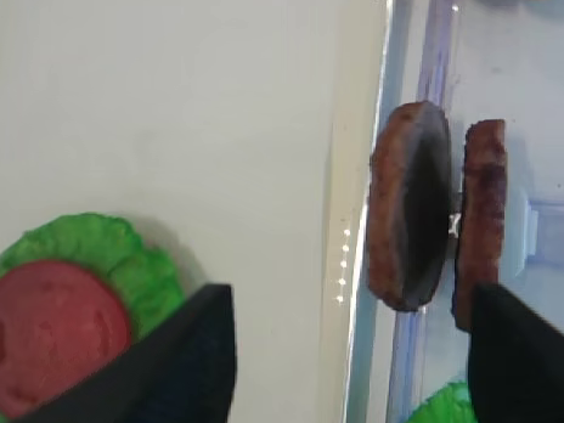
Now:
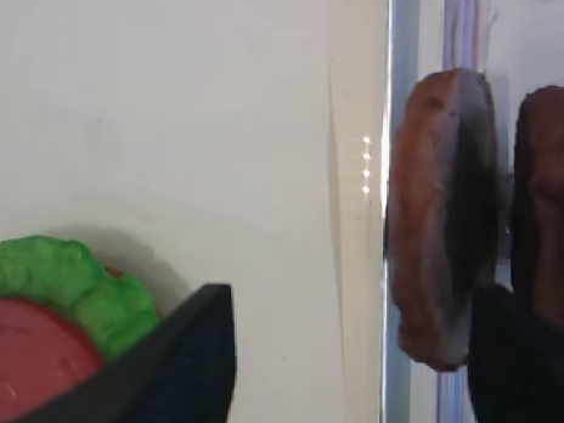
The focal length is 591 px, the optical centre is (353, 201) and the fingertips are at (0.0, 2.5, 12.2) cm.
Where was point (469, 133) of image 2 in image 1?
[429, 147]
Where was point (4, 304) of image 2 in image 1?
[54, 266]
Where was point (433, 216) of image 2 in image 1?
[398, 186]
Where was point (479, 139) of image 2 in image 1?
[436, 155]
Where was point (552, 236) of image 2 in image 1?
[473, 199]
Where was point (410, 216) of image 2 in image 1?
[382, 185]
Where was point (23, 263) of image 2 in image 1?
[76, 234]
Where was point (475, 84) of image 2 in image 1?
[437, 115]
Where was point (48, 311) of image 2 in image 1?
[90, 274]
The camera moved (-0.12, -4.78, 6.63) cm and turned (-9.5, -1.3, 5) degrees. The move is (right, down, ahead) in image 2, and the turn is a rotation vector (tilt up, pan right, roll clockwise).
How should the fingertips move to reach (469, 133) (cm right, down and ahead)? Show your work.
Match in image 1: (429, 147)
Lens distortion: small
Without the rotation = (429, 147) rotated by (9.5, 1.3, -5) degrees = (436, 38)
Parallax in y = 38 - 133 = -95 px
Pixels from centre = 38 - 201 = -163 px
Depth = (focal length · move down - pixels from centre · move ahead) / parallax = (591 · (-4.78) - (-163) · 6.63) / (-95) = (-2824.98 - (-1080.69)) / (-95) = -1744.29 / (-95) = 18.4 cm
Right of the camera = (x - centre x) · depth / focal length = (469 - 353) · 18.4 / 591 = 3.6 cm
Down from the camera = (y - centre y) · depth / focal length = (133 - 201) · 18.4 / 591 = -2.1 cm
Offset = (right, down, depth) - fingertips = (3.6, -2.1, 18.4) - (0.0, 2.5, 12.2) = (3.6, -4.6, 6.2) cm
Would the fingertips close on that exact spot? no
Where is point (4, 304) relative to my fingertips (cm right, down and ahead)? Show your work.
Match in image 1: (54, 266)
Lens distortion: small
Without the rotation = (54, 266) rotated by (9.5, 1.3, -5) degrees = (75, 192)
Parallax in y = 192 - 304 = -112 px
Pixels from centre = 192 - 201 = -9 px
Depth = (focal length · move down - pixels from centre · move ahead) / parallax = (591 · (-4.78) - (-9) · 6.63) / (-112) = (-2824.98 - (-59.67)) / (-112) = -2765.31 / (-112) = 24.7 cm
Right of the camera ≈ -14.5 cm
Down from the camera ≈ 4.2 cm
Offset = (right, down, depth) - fingertips = (-14.5, 4.2, 24.7) - (0.0, 2.5, 12.2) = (-14.5, 1.7, 12.5) cm
Would the fingertips close on that exact spot? no
